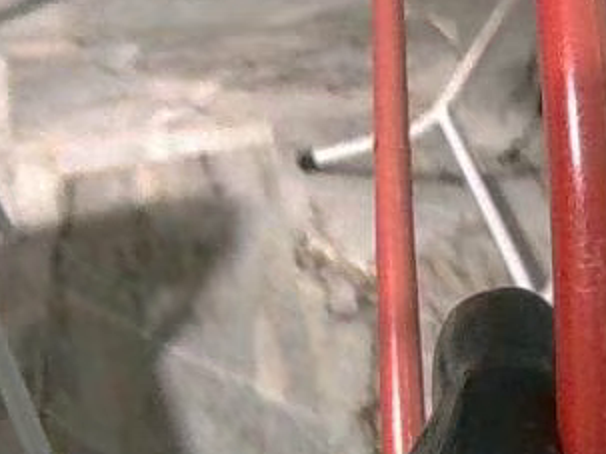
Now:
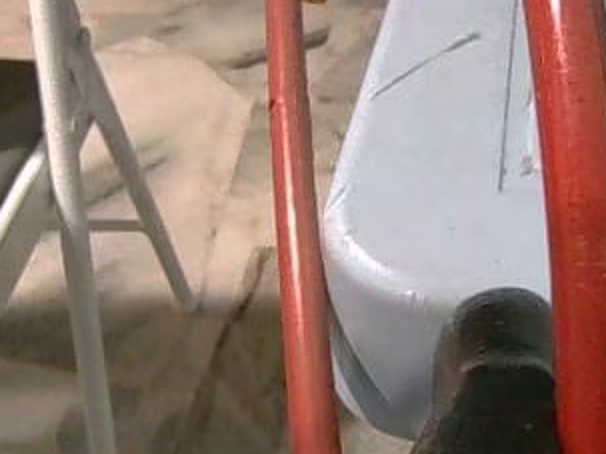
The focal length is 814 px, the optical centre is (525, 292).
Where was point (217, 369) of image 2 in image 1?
[60, 279]
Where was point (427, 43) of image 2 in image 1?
out of view
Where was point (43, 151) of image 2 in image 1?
out of view
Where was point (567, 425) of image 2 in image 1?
on the gripper
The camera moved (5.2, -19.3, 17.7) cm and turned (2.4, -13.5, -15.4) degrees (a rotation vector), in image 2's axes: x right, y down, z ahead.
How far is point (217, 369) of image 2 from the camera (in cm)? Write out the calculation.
Match in image 1: (60, 279)
Lens distortion: small
With the camera's turn undone = (60, 279) rotated by (-2.4, 13.5, 15.4) degrees = (300, 225)
Shift in y = 225 - 369 = -144 px
Pixels from centre = 225 - 292 = -67 px
Depth = (focal length * move down - pixels from centre * move ahead) / shift = (814 * (-19.3) - (-67) * 17.7) / (-144) = (-15710.2 - (-1185.9)) / (-144) = -14524.3 / (-144) = 100.9 cm
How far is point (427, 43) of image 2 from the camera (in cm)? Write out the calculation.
Match in image 1: out of view, so can't triangulate
Depth: about 18.6 cm
